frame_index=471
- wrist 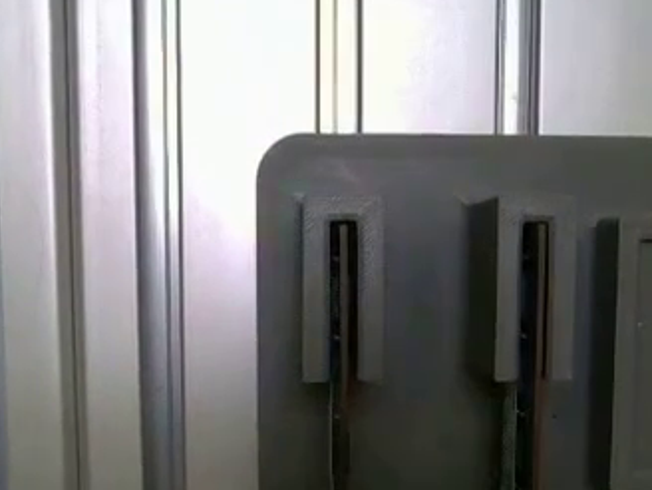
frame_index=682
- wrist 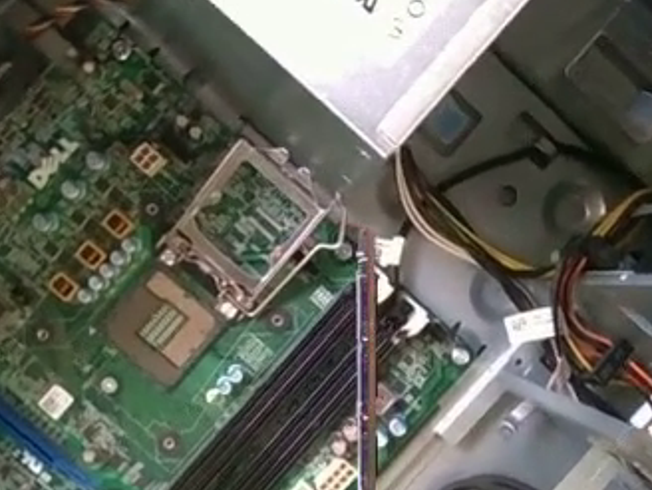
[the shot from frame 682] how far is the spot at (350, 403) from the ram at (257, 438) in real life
45 mm

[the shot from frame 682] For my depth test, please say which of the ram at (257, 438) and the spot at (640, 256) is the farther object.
The ram at (257, 438)

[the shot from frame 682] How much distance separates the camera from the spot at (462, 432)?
363 mm

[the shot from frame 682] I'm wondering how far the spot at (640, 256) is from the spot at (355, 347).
125 mm

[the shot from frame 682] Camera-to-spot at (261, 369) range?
355 mm

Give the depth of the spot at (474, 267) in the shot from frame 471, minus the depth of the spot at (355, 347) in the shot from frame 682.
-188 mm

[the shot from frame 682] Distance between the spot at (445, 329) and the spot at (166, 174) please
144 mm

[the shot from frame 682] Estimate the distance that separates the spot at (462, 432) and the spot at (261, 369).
99 mm

